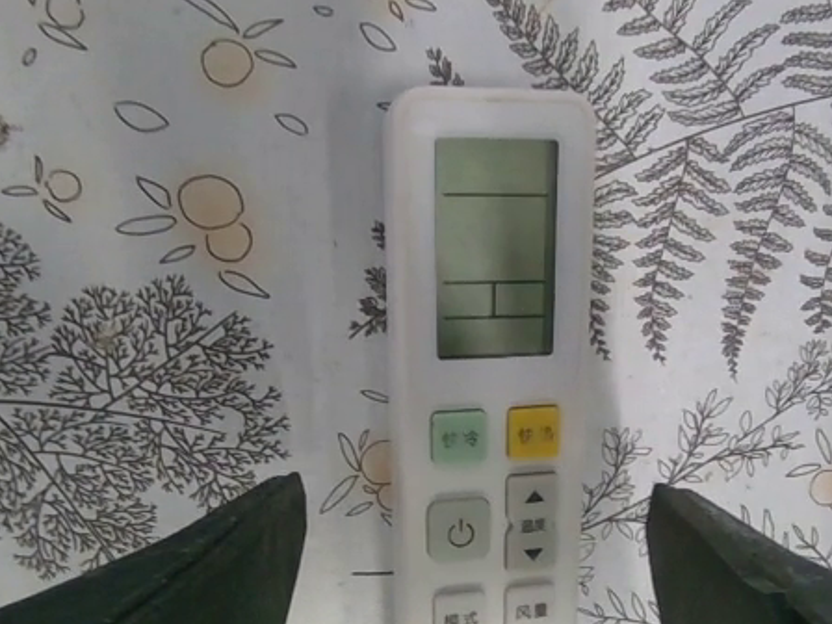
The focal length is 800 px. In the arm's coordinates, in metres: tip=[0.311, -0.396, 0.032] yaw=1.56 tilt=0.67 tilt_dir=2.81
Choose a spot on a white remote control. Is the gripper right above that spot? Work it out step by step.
White remote control: at (487, 147)
Spot straight below the gripper: (471, 506)
Offset right in the image ~ 0.002 m
Offset up in the image ~ 0.064 m
Image right, in the arm's axes = (cos(yaw), sin(yaw)) = (cos(1.56), sin(1.56)) = (0.011, 1.000)
Image up, in the arm's axes = (-sin(yaw), cos(yaw)) = (-1.000, 0.011)
Move = offset right * image right + offset up * image up = 0.002 * (0.011, 1.000) + 0.064 * (-1.000, 0.011) = (-0.064, 0.003) m
New position = tip + move = (0.311, -0.396) + (-0.064, 0.003) = (0.247, -0.393) m
Length of the move = sqrt((-0.064)**2 + 0.003**2) = 0.064 m
Lined up (within 0.02 m)? 0.064 >= 0.02, so no
